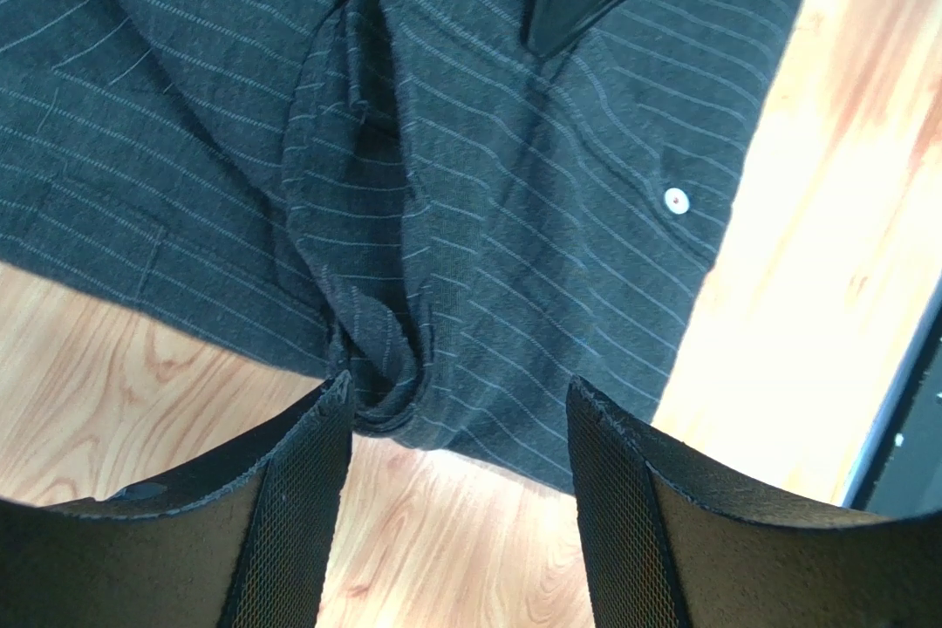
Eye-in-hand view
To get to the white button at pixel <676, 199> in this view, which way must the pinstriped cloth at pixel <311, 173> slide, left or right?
Right.

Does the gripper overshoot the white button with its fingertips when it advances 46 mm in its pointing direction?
No.

